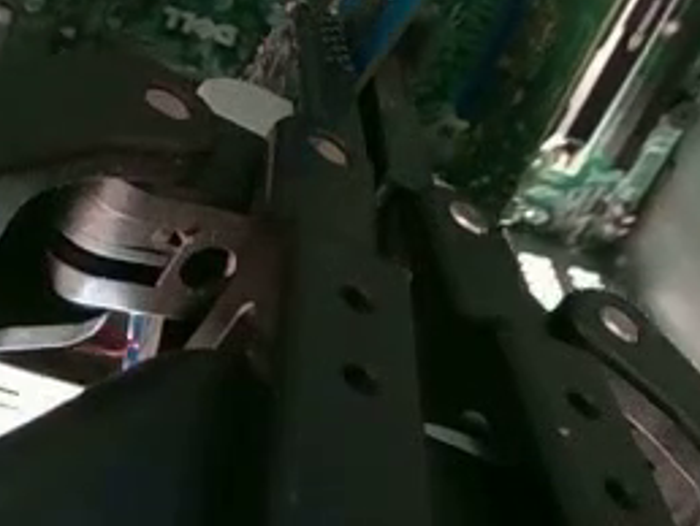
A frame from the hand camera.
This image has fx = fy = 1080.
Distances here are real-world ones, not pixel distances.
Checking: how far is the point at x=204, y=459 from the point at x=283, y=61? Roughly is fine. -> ~8 centimeters
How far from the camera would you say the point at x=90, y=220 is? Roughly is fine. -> I'd estimate 11 centimeters.
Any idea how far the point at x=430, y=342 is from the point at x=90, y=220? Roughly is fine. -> It's about 4 centimeters.
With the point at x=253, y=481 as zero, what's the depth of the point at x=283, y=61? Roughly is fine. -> Roughly 8 centimeters farther from the camera.
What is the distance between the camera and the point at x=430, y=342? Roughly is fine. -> 12 centimeters from the camera.
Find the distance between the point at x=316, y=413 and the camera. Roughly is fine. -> Roughly 8 centimeters.
